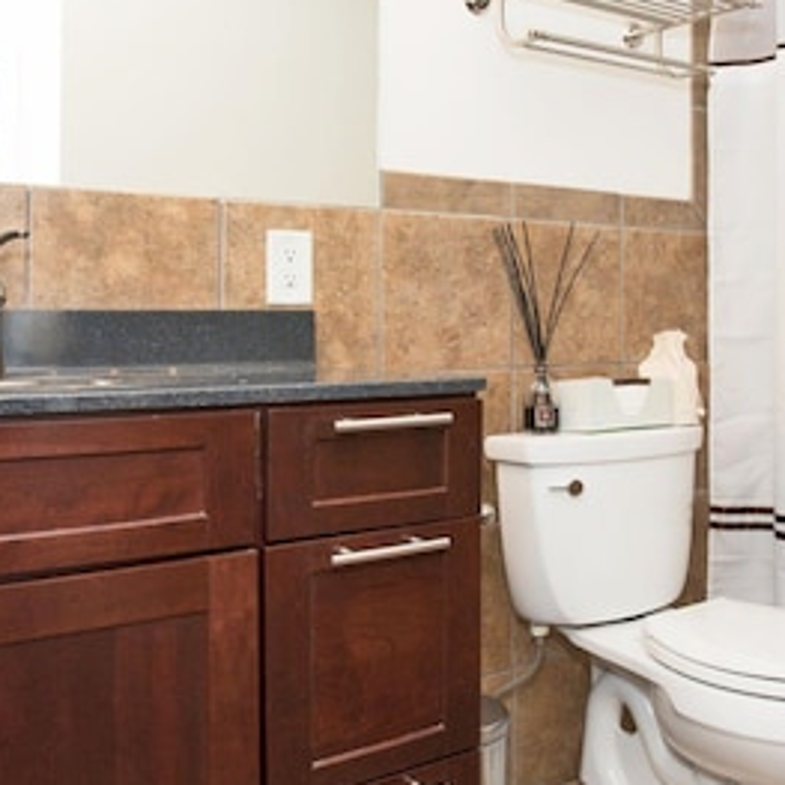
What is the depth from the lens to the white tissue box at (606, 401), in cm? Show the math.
Edges: (557, 406), (671, 399)
True size parallel to the image plane ~ 20.8 cm
Size in the image = sqrt((671 - 557)**2 + (406 - 399)**2) = 114 px
Focal length ~ 970 px
Depth = focal length * true size / size in the image = 970 * 20.8 / 114 = 177.0 cm
